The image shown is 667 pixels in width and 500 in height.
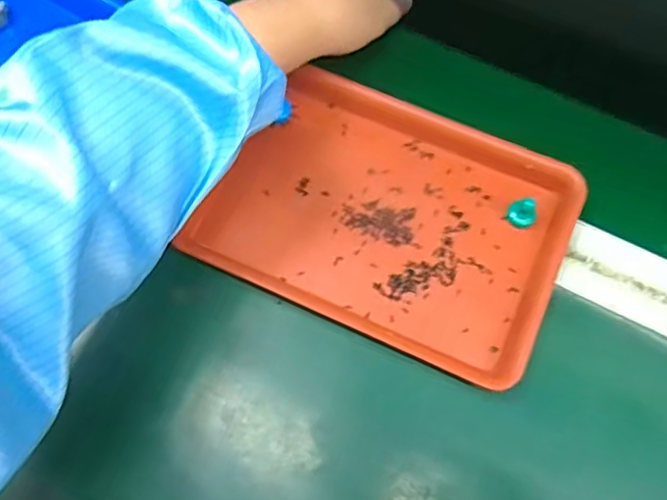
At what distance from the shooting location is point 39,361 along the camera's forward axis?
25.1 cm

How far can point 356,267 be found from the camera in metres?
0.39

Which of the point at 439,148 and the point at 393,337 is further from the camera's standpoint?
the point at 439,148

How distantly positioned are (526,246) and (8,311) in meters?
0.30

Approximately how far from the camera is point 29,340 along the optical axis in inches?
9.65

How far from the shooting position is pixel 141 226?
28.6 centimetres

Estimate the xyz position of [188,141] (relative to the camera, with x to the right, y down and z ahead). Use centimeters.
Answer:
(-7.3, -5.5, 30.1)

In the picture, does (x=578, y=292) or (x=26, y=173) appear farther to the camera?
(x=578, y=292)

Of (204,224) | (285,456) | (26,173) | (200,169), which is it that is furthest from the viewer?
(204,224)

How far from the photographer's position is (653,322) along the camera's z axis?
378 mm

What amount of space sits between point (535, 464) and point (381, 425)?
9.4 cm

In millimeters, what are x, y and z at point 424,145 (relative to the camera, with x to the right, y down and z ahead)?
(64, -73, 420)

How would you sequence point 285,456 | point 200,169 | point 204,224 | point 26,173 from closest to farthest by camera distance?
point 26,173
point 200,169
point 285,456
point 204,224

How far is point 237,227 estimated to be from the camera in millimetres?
397

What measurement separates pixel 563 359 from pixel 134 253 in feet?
0.85

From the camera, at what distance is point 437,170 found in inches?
16.20

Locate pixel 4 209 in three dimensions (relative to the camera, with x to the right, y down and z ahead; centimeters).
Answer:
(-12.3, -1.5, 22.4)

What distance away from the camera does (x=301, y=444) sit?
0.36 metres

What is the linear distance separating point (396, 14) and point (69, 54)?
253mm

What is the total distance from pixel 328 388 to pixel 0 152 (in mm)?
220

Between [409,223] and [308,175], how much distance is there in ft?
0.25

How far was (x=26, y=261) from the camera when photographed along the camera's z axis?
9.15 inches

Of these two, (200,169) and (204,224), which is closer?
(200,169)
